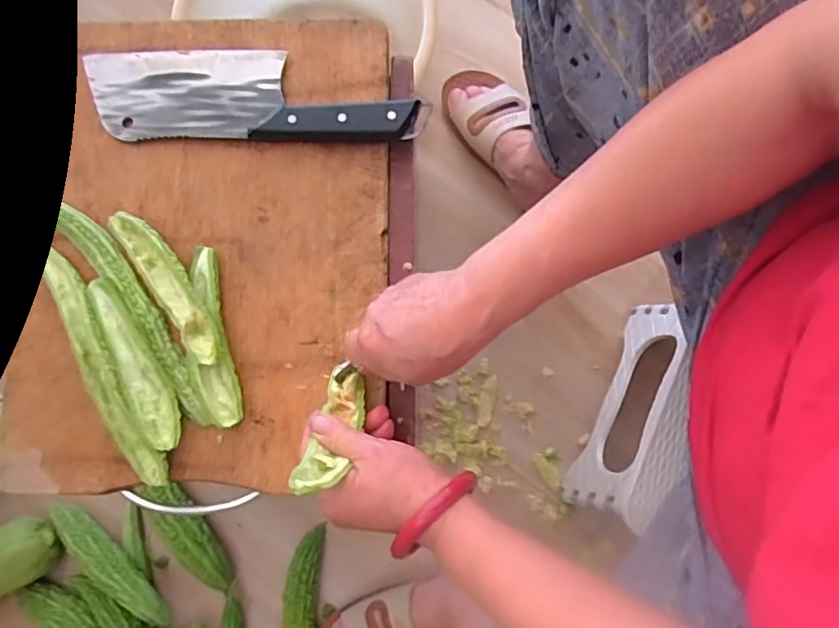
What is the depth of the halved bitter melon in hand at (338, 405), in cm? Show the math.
Opposite edges: (355, 368), (304, 494)
True size ≈ 9.1 cm
Size in pixels = √((355 - 304)² + (494 - 368)²) = 136 px
Focal length ≈ 580 px
Depth = focal length · true size / size in pixels = 580 · 9.1 / 136 = 38.8 cm
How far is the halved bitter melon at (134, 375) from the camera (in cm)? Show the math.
Opposite edges: (92, 280), (176, 448)
True size ≈ 14.5 cm
Size in pixels = √((176 - 92)² + (448 - 280)²) = 188 px
Depth = focal length · true size / size in pixels = 580 · 14.5 / 188 = 44.7 cm
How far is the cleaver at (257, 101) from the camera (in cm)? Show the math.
Opposite edges: (92, 99), (422, 101)
True size ≈ 27.3 cm
Size in pixels = √((422 - 92)² + (101 - 99)²) = 330 px
Depth = focal length · true size / size in pixels = 580 · 27.3 / 330 = 48.0 cm
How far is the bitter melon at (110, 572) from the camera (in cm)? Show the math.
Opposite edges: (51, 506), (166, 625)
True size ≈ 18.3 cm
Size in pixels = √((166 - 51)² + (625 - 506)²) = 165 px
Depth = focal length · true size / size in pixels = 580 · 18.3 / 165 = 64.3 cm
